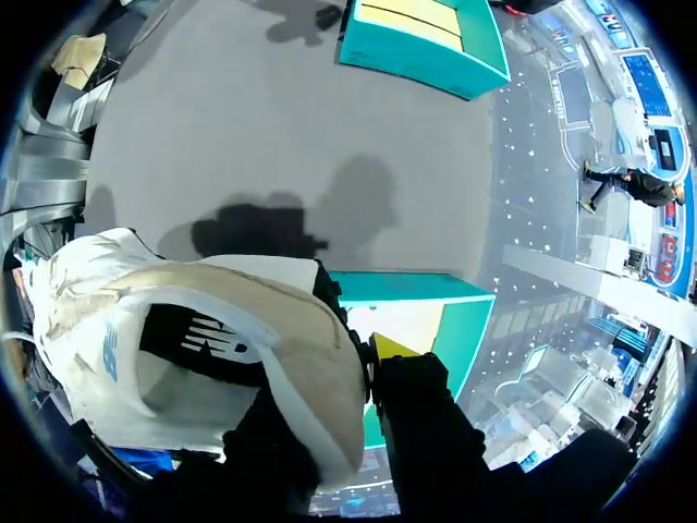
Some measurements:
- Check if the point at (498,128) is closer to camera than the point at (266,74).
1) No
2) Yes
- 1)
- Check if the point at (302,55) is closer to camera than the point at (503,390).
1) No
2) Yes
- 2)
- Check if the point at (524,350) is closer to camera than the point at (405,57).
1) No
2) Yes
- 1)
